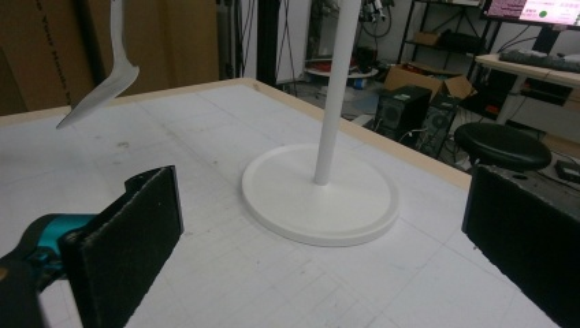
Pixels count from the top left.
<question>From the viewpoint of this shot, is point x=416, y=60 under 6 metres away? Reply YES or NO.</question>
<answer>YES</answer>
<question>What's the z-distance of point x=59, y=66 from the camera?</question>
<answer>1.38 metres</answer>
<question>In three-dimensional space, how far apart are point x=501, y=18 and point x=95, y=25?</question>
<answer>2.03 metres</answer>
